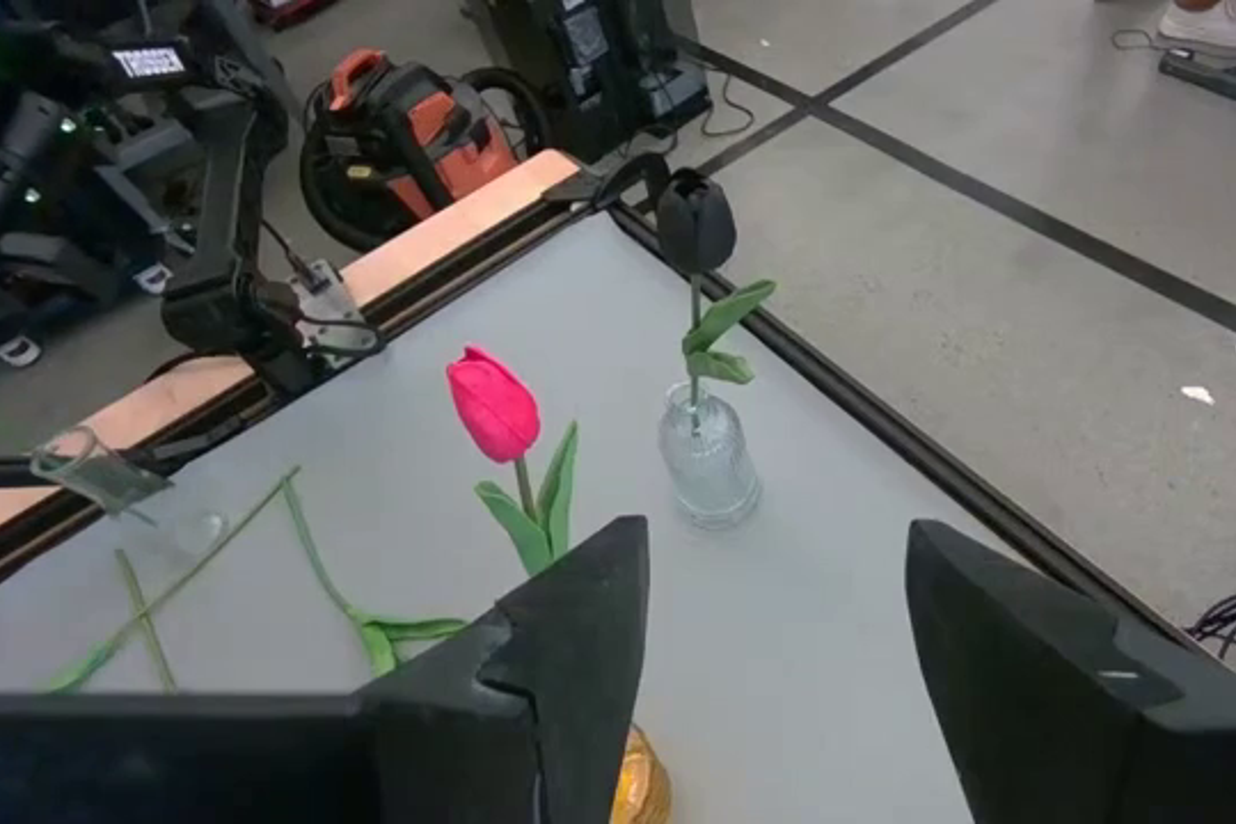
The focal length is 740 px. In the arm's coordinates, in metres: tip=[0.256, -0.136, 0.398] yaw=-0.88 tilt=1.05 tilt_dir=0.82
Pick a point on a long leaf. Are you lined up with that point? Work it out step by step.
Long leaf: at (529, 539)
Where the gripper would land if lowered vertically: below the image
Error right in the image ≈ -0.122 m
Error up in the image ≈ 0.098 m
Image right, in the arm's axes = (cos(yaw), sin(yaw)) = (cos(-0.88), sin(-0.88)) = (0.637, -0.771)
Image up, in the arm's axes = (-sin(yaw), cos(yaw)) = (0.771, 0.637)
Move = error right × image right + error up × image up = -0.122 × (0.637, -0.771) + 0.098 × (0.771, 0.637) = (-0.002, 0.156) m
Goal = tip + move = (0.256, -0.136) + (-0.002, 0.156) = (0.254, 0.020) m
Distance to move = √((-0.002)² + 0.156²) = 0.156 m
Lined up (within 0.02 m)? 0.156 ≥ 0.02, so no
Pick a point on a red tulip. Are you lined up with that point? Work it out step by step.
Red tulip: at (493, 399)
Where the gripper would land if lowered vertically: below the image
Error right in the image ≈ -0.117 m
Error up in the image ≈ 0.127 m
Image right, in the arm's axes = (cos(yaw), sin(yaw)) = (cos(-0.88), sin(-0.88)) = (0.637, -0.771)
Image up, in the arm's axes = (-sin(yaw), cos(yaw)) = (0.771, 0.637)
Move = error right × image right + error up × image up = -0.117 × (0.637, -0.771) + 0.127 × (0.771, 0.637) = (0.023, 0.171) m
Goal = tip + move = (0.256, -0.136) + (0.023, 0.171) = (0.279, 0.035) m
Distance to move = √(0.023² + 0.171²) = 0.173 m
Lined up (within 0.02 m)? 0.173 ≥ 0.02, so no
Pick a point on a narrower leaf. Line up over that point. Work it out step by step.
Narrower leaf: at (712, 365)
Where the gripper would land if lowered vertically: below the image
Error right in the image ≈ -0.055 m
Error up in the image ≈ 0.221 m
Image right, in the arm's axes = (cos(yaw), sin(yaw)) = (cos(-0.88), sin(-0.88)) = (0.637, -0.771)
Image up, in the arm's axes = (-sin(yaw), cos(yaw)) = (0.771, 0.637)
Move = error right × image right + error up × image up = -0.055 × (0.637, -0.771) + 0.221 × (0.771, 0.637) = (0.135, 0.183) m
Goal = tip + move = (0.256, -0.136) + (0.135, 0.183) = (0.391, 0.047) m
Distance to move = √(0.135² + 0.183²) = 0.227 m
Lined up before moving (within 0.02 m)? 0.227 ≥ 0.02, so no
